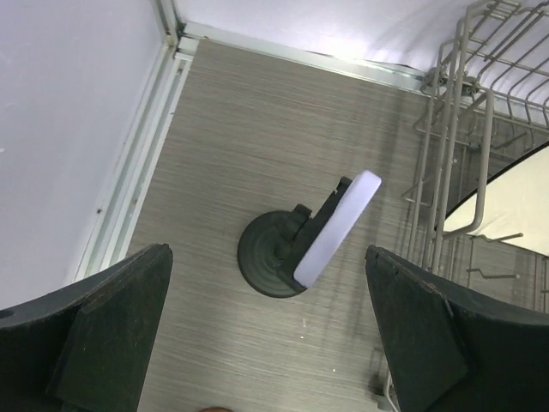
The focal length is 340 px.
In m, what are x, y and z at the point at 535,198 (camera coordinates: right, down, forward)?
(0.264, -0.009, 0.338)

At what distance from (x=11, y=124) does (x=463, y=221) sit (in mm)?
478

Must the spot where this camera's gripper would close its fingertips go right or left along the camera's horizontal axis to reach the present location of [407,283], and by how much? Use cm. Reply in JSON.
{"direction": "right", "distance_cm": 4.4}

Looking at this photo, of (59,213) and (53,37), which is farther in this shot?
(59,213)

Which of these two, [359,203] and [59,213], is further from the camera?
[59,213]

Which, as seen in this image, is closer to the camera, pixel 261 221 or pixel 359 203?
pixel 359 203

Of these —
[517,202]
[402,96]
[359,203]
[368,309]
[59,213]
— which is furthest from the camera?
[402,96]

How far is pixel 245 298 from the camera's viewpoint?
0.428m

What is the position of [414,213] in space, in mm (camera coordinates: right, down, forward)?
(187, 7, 451)

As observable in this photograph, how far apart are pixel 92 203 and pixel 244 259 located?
0.228 meters

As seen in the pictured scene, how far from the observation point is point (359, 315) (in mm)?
434

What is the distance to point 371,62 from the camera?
20.66 inches

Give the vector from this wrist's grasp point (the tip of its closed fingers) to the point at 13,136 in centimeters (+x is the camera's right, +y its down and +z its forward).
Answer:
(-23.1, -8.2, 14.8)

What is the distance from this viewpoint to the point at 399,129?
0.499 metres

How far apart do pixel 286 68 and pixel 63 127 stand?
12.26 inches

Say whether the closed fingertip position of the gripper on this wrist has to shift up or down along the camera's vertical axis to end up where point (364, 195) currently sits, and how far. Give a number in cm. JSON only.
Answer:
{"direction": "up", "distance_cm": 2.5}

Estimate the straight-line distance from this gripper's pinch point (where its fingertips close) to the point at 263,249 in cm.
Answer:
27.8

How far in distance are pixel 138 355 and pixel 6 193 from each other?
287 millimetres

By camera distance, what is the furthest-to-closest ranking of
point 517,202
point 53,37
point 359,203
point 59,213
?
point 59,213
point 517,202
point 53,37
point 359,203

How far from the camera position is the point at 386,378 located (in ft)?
1.349

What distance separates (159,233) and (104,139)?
0.481 ft

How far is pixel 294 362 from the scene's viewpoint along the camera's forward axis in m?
0.415

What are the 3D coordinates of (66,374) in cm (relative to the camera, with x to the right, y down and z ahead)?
(-4.6, 3.6, 7.3)

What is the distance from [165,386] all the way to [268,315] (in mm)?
148

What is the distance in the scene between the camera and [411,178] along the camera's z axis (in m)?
0.482

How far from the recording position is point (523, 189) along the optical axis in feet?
1.087

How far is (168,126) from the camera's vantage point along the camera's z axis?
47.4 centimetres
